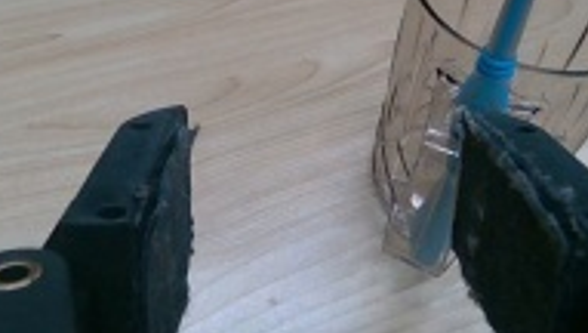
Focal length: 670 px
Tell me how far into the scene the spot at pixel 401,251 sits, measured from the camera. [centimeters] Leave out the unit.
24.4

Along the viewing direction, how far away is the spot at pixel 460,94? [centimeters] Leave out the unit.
18.0

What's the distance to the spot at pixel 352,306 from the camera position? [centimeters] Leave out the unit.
25.4

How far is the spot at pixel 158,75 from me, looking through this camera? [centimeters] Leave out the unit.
31.8

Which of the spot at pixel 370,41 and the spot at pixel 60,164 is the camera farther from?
spot at pixel 370,41

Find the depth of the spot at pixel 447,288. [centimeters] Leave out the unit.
26.3

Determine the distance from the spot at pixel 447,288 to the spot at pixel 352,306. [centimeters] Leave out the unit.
3.9

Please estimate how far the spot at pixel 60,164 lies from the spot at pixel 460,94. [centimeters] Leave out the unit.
17.5

